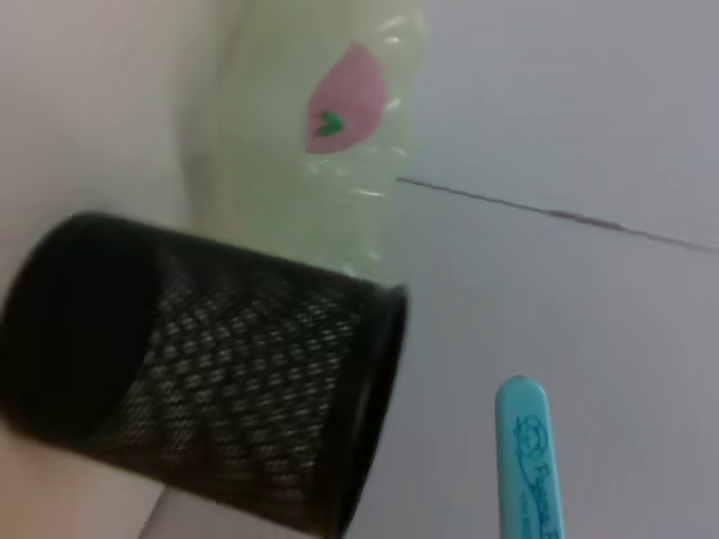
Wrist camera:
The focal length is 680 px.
Point (335, 519) appears at a camera distance of 183 mm.
The holder at (203, 371) appears at a camera distance of 190 mm.
Point (252, 103) appears at a camera distance of 274 mm.
Point (408, 280) appears at a camera distance of 443 mm.
Point (197, 149) appears at a camera distance of 287 mm.
Point (653, 498) appears at a camera distance of 355 mm.
Measured from the camera, point (453, 154) is 526 mm away.
The camera is separated from point (412, 206) by 487 mm.
